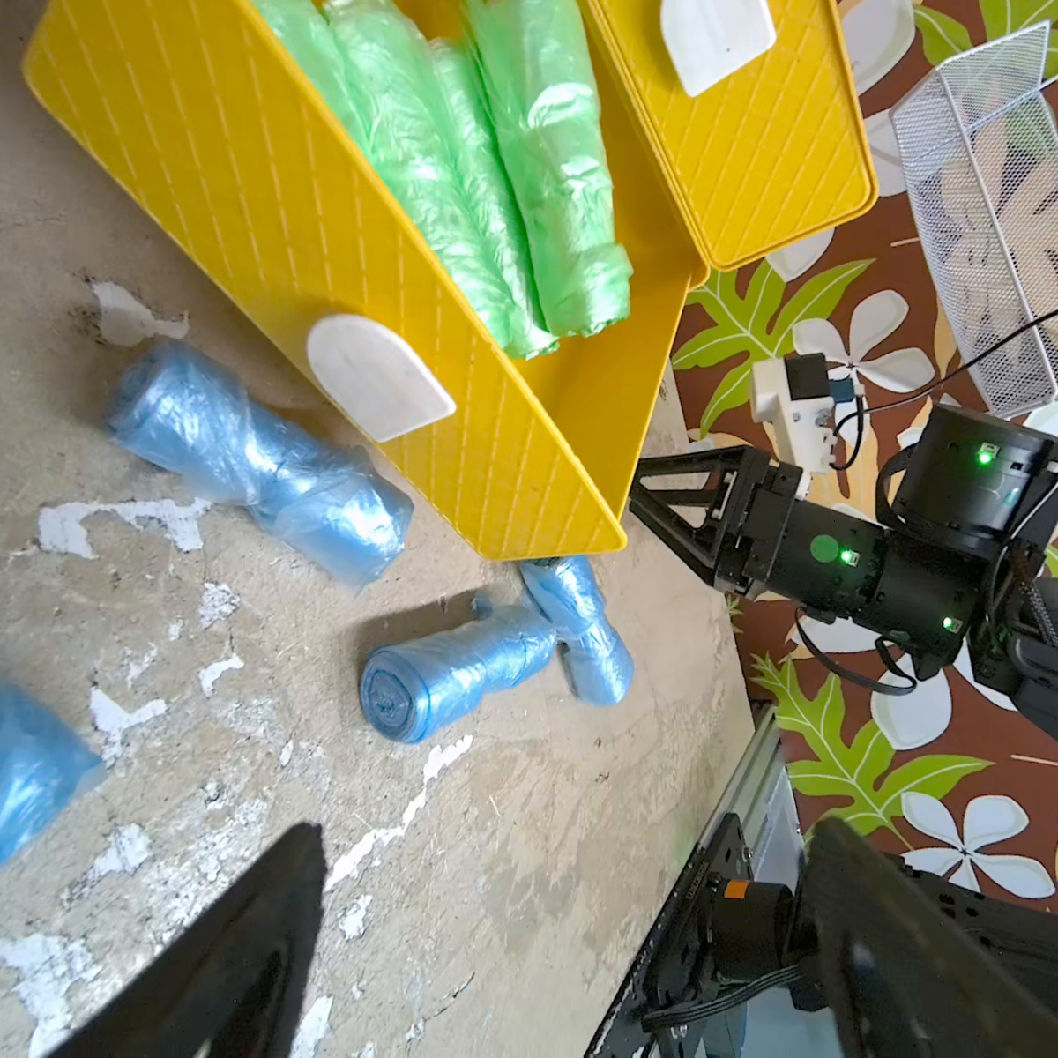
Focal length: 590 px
Edge to edge, how wide is the pale blue roll at pixel (431,677)?
[A] 13 cm
[B] 4 cm
[C] 2 cm
[D] 7 cm
Answer: [B] 4 cm
wondering how long the pale blue roll at pixel (431,677) is
[A] 10 cm
[B] 34 cm
[C] 18 cm
Answer: [A] 10 cm
how far away is the green roll at pixel (531,34) from the camera in this shot
[A] 11 cm
[B] 59 cm
[C] 20 cm
[D] 34 cm
Answer: [C] 20 cm
From the green roll at pixel (531,34), how far is the pale blue roll at pixel (431,677)?
[A] 11 cm
[B] 22 cm
Answer: [B] 22 cm
